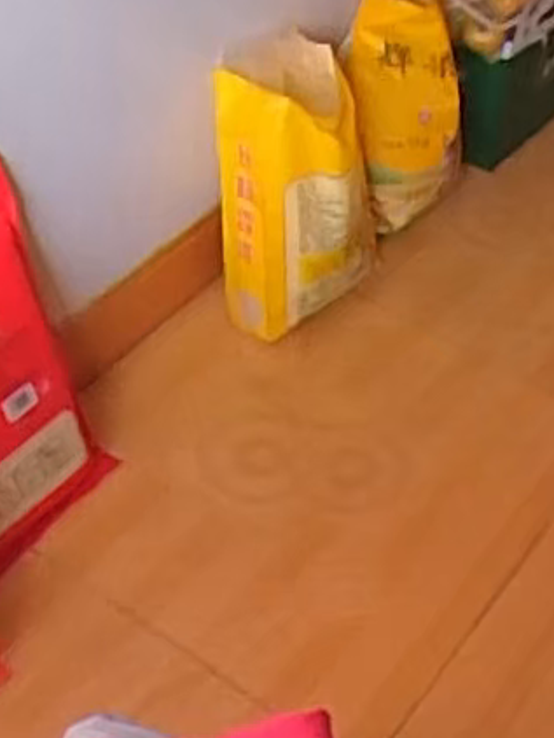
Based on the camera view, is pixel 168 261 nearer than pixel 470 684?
No

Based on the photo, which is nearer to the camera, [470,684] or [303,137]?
[470,684]

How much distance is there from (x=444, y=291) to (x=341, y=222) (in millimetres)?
220

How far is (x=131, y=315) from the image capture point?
1486 mm

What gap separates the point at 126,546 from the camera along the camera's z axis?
53.00 inches

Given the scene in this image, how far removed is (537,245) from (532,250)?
12 mm

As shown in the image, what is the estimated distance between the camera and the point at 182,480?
141.9cm

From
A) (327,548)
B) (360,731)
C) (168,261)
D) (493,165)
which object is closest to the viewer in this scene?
(360,731)

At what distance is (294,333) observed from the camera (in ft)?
5.01

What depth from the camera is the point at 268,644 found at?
1.26 meters

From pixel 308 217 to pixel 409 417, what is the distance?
0.28m

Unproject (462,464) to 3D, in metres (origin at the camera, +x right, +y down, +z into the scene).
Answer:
(0.236, 0.122, 1.441)

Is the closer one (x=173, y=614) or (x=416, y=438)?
(x=173, y=614)

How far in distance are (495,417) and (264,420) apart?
11.89 inches

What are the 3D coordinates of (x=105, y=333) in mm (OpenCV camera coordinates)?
(-214, -44, 1455)

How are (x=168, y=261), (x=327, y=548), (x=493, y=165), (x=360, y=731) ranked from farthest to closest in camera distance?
(x=493, y=165) > (x=168, y=261) > (x=327, y=548) > (x=360, y=731)

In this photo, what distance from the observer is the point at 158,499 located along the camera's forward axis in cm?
139.5

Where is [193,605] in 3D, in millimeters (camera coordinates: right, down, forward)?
(-95, 269, 1287)

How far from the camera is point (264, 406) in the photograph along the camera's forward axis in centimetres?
146.7

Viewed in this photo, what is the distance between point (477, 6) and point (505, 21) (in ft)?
0.25

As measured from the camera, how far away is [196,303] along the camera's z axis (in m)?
1.54

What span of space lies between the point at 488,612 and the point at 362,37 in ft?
2.46

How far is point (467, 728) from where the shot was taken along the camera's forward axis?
3.934ft
